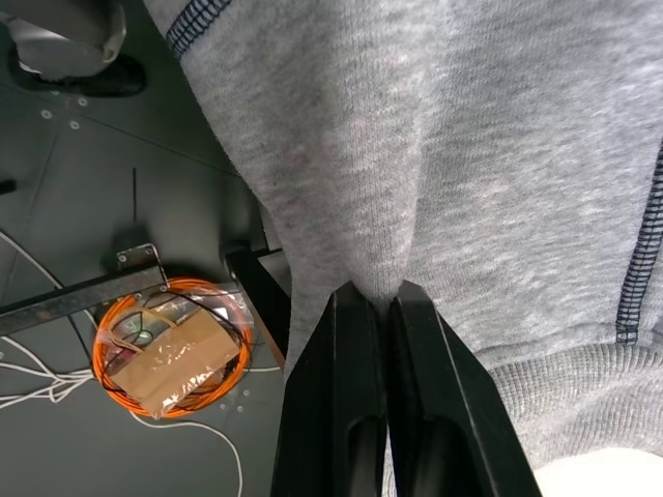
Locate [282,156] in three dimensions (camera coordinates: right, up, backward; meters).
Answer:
(-0.010, 0.021, -0.092)

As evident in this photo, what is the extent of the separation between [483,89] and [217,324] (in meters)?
0.762

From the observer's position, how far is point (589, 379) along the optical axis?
120mm

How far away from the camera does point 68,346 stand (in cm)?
75.0

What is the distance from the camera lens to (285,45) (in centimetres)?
7.4

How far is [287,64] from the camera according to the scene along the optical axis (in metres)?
0.076

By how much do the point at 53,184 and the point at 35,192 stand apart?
0.029 meters

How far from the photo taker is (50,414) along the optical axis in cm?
77.9

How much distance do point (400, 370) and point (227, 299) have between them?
2.498 feet

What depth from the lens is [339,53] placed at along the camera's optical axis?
0.066m

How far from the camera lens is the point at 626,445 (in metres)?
0.127

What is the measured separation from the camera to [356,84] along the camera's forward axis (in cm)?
6.7

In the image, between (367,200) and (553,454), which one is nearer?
(367,200)

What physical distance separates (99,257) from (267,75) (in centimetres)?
79.7

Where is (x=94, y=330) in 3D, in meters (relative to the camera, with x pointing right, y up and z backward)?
(-0.422, -0.149, -0.743)

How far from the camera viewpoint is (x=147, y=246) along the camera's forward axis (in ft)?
2.392

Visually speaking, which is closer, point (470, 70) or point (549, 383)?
point (470, 70)

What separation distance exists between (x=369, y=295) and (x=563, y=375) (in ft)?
0.261

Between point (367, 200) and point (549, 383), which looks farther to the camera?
point (549, 383)

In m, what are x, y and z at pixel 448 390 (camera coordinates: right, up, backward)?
(0.019, -0.022, -0.063)

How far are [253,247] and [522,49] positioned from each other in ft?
2.678
